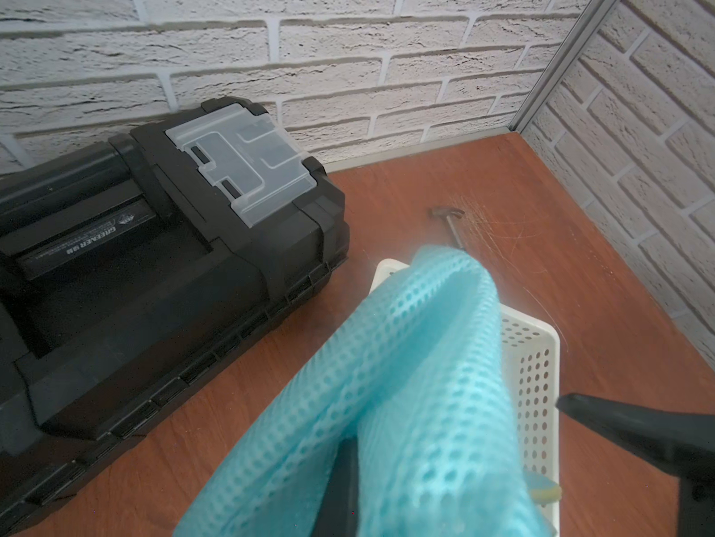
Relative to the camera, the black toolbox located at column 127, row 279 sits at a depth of 0.247 meters.
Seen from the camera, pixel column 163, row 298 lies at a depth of 0.233 meters.
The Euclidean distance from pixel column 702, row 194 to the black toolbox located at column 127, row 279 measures 0.816 meters.
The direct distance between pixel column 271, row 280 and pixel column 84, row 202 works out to 0.155 meters.
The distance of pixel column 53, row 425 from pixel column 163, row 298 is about 0.099 meters.
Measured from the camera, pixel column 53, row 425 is 0.201 meters away.
